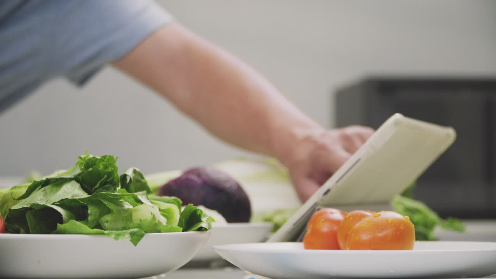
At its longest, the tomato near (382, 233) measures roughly 5.5 cm.
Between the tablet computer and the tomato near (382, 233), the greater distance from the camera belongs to the tablet computer.
